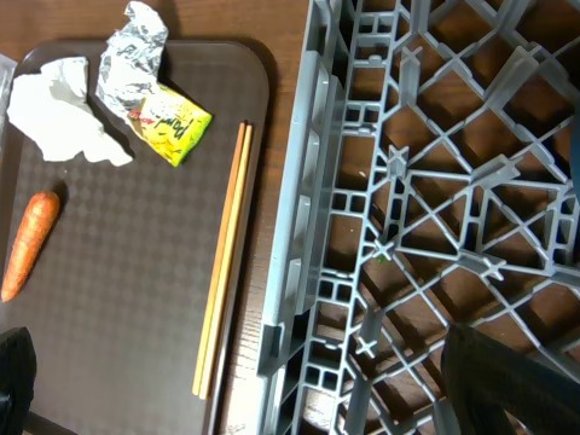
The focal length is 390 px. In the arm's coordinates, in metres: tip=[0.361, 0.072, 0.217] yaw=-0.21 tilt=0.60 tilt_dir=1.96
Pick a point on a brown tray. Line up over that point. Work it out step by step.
Brown tray: pixel (108, 306)
Spot straight below the gripper: (347, 278)
Gap right in the image ~ -0.231 m
Gap up in the image ~ -0.039 m
Image right, in the arm's axes = (cos(yaw), sin(yaw)) = (cos(-0.21), sin(-0.21)) = (0.978, -0.208)
Image up, in the arm's axes = (-sin(yaw), cos(yaw)) = (0.208, 0.978)
Move = gap right * image right + gap up * image up = -0.231 * (0.978, -0.208) + (-0.039) * (0.208, 0.978) = (-0.234, 0.010) m
Target = tip + move = (0.361, 0.072) + (-0.234, 0.010) = (0.127, 0.082) m
Length of the move = sqrt((-0.234)**2 + 0.010**2) = 0.234 m
Already lined up (within 0.02 m)? 0.234 >= 0.02, so no
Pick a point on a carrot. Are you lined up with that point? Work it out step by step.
Carrot: pixel (41, 213)
Spot straight below the gripper: (347, 278)
Gap right in the image ~ -0.295 m
Gap up in the image ~ 0.053 m
Image right, in the arm's axes = (cos(yaw), sin(yaw)) = (cos(-0.21), sin(-0.21)) = (0.978, -0.208)
Image up, in the arm's axes = (-sin(yaw), cos(yaw)) = (0.208, 0.978)
Move = gap right * image right + gap up * image up = -0.295 * (0.978, -0.208) + 0.053 * (0.208, 0.978) = (-0.277, 0.113) m
Target = tip + move = (0.361, 0.072) + (-0.277, 0.113) = (0.084, 0.185) m
Length of the move = sqrt((-0.277)**2 + 0.113**2) = 0.299 m
Lined up (within 0.02 m)? 0.299 >= 0.02, so no
